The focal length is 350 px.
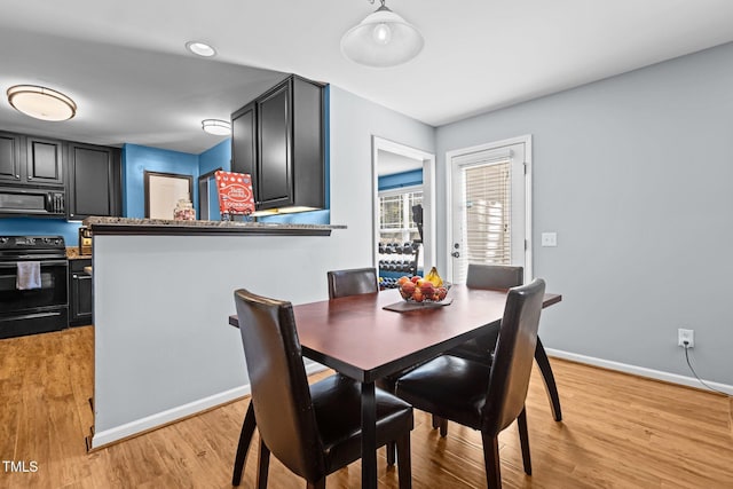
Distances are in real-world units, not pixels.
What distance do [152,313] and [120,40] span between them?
182cm

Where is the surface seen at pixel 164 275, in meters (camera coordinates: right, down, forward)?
(-1.22, 0.19, 2.10)

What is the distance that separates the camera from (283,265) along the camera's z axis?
8.84 ft

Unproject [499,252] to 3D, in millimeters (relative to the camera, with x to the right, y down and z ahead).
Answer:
(1375, 83, 3584)

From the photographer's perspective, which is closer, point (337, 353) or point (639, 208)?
point (337, 353)

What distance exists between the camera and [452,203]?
3936 mm

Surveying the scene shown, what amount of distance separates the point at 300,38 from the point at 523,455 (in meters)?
2.69

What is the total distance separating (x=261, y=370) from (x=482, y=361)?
4.21 feet

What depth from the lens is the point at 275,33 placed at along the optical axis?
2.24 metres

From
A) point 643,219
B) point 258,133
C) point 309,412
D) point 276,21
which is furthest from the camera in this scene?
point 258,133

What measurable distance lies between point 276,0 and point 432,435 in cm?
255

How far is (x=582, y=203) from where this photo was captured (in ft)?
9.91

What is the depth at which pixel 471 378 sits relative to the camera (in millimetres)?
1525

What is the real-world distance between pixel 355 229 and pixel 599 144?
2.19m

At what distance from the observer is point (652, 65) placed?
8.71 ft

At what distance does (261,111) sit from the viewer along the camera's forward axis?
3188 millimetres

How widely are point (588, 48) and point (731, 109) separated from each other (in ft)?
3.38

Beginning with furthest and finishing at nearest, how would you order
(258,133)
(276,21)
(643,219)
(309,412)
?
1. (258,133)
2. (643,219)
3. (276,21)
4. (309,412)

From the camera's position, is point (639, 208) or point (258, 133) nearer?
point (639, 208)

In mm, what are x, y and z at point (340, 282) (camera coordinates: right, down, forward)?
(-160, 235, 2160)

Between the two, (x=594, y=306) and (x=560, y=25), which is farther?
(x=594, y=306)

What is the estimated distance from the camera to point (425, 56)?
2547mm

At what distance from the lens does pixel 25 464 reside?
1.69 meters
